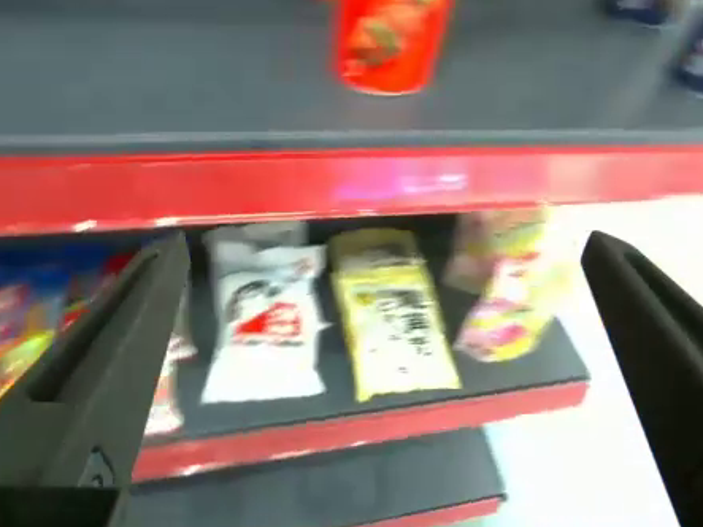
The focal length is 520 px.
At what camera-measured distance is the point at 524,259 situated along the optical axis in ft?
2.00

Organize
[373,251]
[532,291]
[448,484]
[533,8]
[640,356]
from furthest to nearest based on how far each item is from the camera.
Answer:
[448,484] > [373,251] > [532,291] > [533,8] > [640,356]

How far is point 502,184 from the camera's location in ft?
1.12

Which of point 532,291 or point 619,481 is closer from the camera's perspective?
point 532,291

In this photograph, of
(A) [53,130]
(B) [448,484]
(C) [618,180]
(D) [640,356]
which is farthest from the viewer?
(B) [448,484]

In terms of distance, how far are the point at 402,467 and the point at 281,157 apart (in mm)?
886

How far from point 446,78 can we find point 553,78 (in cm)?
8.6

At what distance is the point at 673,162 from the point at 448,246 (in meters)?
0.51

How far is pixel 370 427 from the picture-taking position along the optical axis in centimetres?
69.9

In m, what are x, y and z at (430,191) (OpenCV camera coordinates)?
(0.050, -0.045, 0.326)

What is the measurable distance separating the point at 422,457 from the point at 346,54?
2.953 ft

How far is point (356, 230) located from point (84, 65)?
1.830ft

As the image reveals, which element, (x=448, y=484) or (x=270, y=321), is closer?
(x=270, y=321)

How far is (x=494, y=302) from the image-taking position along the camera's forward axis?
66.0 centimetres

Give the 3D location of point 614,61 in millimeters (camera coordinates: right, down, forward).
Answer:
(213, -163, 418)

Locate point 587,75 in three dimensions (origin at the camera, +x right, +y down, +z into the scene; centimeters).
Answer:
(18.1, -14.3, 39.5)

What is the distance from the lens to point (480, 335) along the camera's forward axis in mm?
738

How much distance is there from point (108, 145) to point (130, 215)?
40 millimetres

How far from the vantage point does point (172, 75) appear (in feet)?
1.06

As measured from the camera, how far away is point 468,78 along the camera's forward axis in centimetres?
36.6

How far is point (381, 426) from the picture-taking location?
27.80 inches

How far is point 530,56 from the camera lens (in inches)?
15.87

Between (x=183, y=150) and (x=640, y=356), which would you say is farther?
(x=183, y=150)
